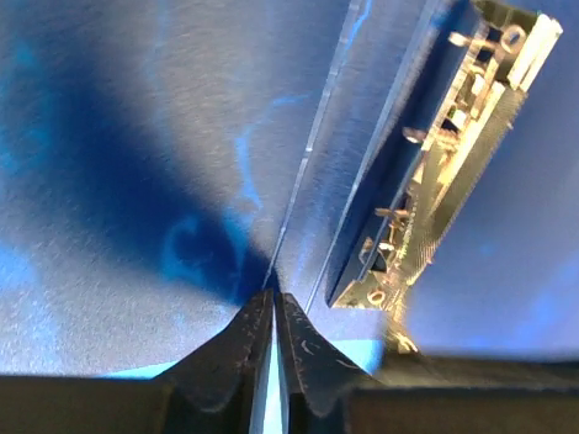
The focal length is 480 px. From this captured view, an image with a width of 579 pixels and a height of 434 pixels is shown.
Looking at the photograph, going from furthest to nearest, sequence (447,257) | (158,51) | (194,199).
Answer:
(447,257)
(194,199)
(158,51)

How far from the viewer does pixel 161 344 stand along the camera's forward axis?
5.65 inches

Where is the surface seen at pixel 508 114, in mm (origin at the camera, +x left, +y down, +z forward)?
(-61, -28, 136)

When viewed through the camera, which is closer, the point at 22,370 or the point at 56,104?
the point at 56,104

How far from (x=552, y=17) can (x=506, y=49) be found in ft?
0.063

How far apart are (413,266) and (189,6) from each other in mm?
105

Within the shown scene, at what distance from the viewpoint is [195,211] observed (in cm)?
12.3

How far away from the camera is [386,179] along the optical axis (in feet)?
0.455

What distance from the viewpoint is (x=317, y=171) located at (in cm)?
12.9

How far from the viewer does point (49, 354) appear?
0.426 feet

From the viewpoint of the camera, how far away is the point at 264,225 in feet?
0.436

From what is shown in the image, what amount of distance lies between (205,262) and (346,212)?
0.043m

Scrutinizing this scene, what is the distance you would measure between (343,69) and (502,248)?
103 mm

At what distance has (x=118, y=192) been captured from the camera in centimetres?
11.2

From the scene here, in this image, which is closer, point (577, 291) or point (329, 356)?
point (329, 356)

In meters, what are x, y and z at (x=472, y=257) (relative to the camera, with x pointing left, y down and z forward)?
(-0.067, 0.015, 0.176)

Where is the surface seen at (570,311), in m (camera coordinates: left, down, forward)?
(-0.133, 0.045, 0.228)

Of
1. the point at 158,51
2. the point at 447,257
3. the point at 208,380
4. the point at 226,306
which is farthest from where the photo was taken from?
the point at 447,257

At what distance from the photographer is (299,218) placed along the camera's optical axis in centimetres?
13.6

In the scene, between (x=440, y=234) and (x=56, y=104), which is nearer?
(x=56, y=104)

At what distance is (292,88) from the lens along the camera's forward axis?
4.47 inches

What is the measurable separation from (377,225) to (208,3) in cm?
7.7

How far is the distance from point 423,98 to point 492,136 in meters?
0.026
